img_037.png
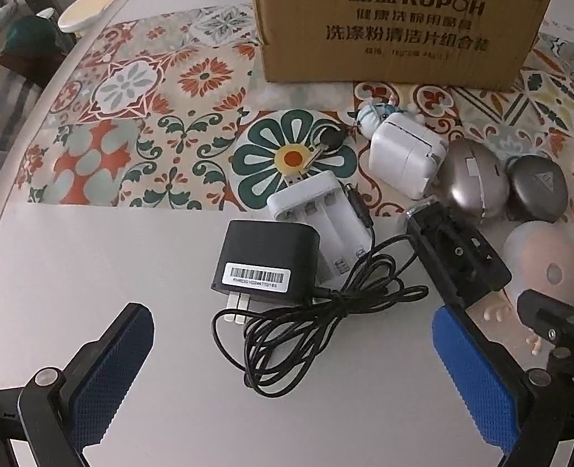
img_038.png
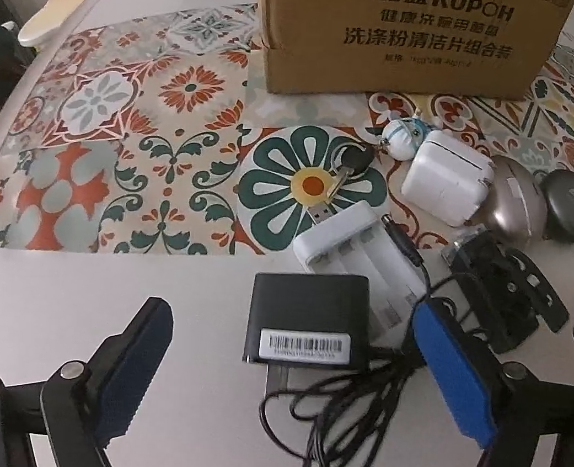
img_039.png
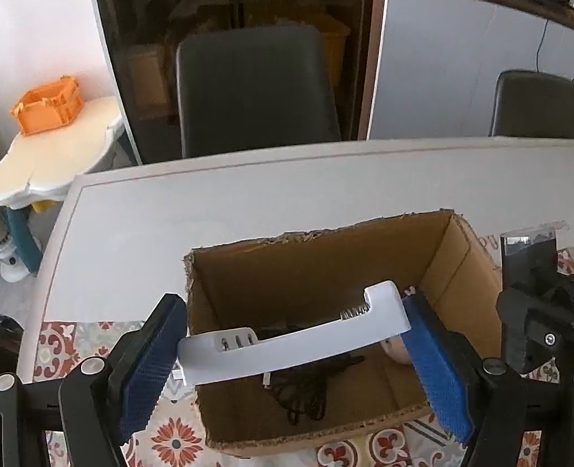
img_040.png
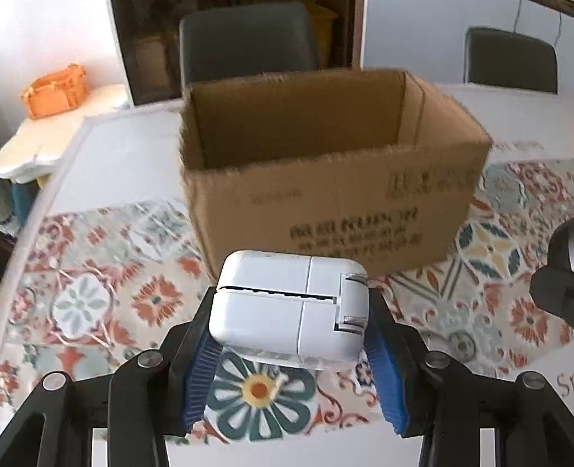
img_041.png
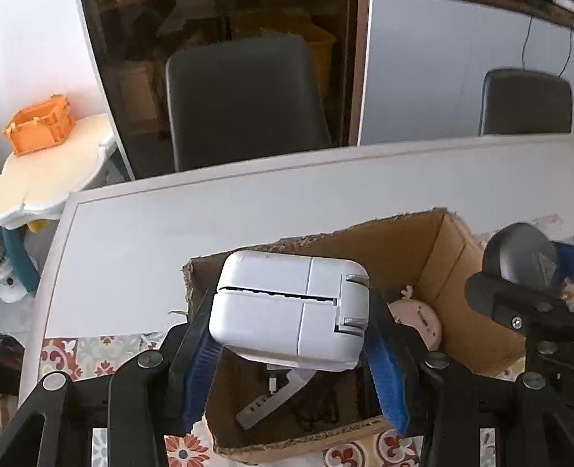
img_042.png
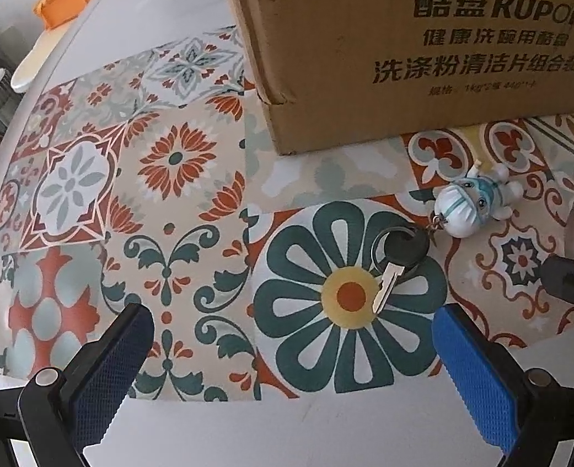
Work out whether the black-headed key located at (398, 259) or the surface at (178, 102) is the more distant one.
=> surface at (178, 102)
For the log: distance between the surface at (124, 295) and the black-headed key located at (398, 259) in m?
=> 0.143
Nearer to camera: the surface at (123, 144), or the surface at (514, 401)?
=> surface at (514, 401)
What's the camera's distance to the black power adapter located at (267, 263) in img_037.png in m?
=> 0.174
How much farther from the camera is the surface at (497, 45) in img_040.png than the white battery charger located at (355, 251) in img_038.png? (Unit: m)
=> 0.448
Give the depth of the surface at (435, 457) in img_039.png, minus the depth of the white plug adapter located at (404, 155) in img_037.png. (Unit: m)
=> 0.081
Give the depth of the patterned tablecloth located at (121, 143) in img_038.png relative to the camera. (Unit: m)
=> 0.224
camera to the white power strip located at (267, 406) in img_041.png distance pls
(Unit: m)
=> 0.274
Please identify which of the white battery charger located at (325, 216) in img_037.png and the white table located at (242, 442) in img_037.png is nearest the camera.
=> white table
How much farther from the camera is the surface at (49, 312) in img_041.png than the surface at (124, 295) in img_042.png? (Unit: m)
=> 0.215
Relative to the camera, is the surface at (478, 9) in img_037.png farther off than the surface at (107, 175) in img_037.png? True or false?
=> False.
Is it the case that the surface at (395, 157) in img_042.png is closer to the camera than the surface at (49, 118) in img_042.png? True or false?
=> True.
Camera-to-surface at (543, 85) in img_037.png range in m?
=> 0.259
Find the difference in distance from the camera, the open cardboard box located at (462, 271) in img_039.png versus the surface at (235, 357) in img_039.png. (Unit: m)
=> 0.170
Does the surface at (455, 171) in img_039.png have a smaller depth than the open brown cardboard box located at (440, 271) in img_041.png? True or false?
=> False.
